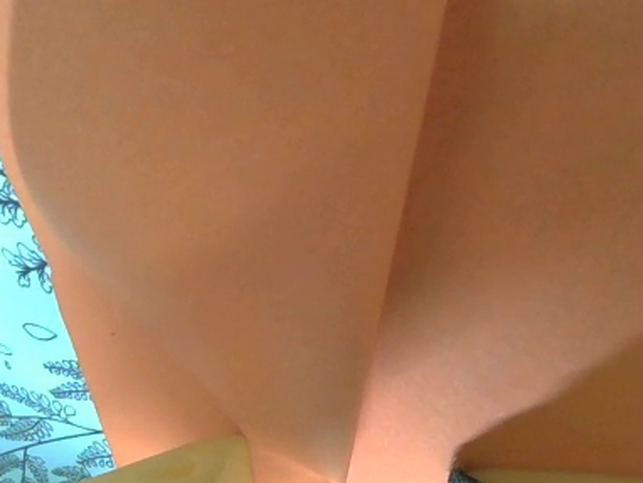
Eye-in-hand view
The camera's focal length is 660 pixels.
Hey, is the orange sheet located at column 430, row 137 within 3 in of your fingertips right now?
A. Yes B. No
A. Yes
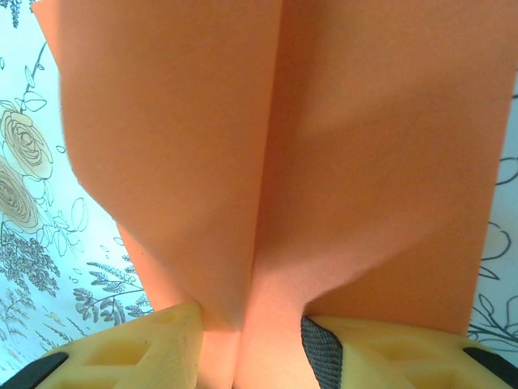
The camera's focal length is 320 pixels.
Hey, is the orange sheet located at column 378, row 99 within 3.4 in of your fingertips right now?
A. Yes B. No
A. Yes
